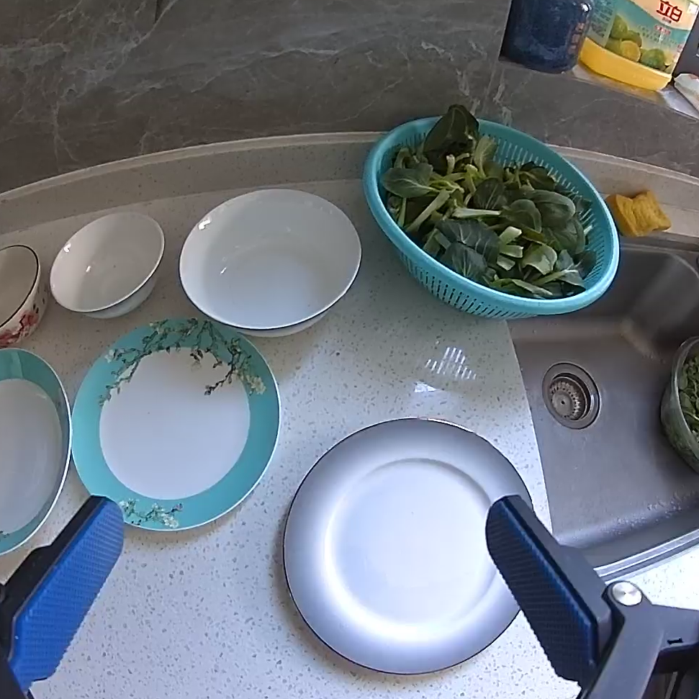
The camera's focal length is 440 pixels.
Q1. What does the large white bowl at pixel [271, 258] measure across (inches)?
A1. 5.9 inches

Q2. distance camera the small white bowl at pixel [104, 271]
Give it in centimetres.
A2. 39.2 centimetres

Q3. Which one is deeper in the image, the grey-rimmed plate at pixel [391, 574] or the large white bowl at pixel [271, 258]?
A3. The large white bowl

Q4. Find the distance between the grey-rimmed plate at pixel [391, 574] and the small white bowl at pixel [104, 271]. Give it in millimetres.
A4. 368 millimetres

